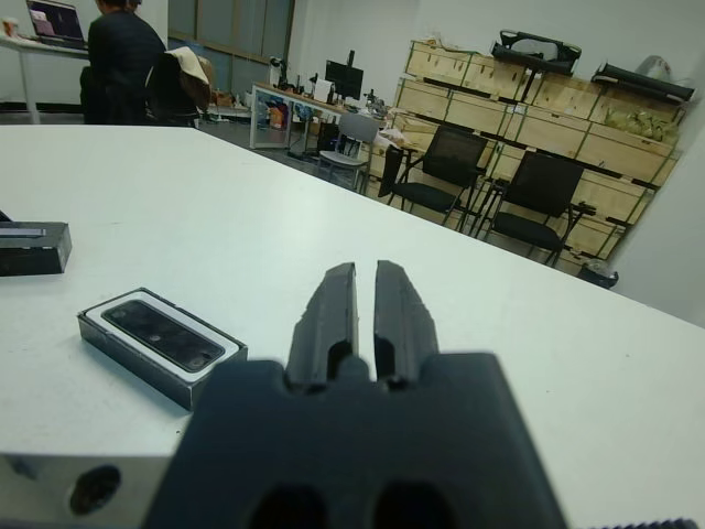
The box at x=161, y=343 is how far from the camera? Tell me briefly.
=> The box at x=161, y=343 sits 0.21 m from the camera.
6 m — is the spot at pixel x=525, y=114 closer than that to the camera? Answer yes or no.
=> yes
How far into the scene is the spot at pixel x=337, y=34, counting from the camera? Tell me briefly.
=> The distance from the camera to the spot at pixel x=337, y=34 is 3.63 m.
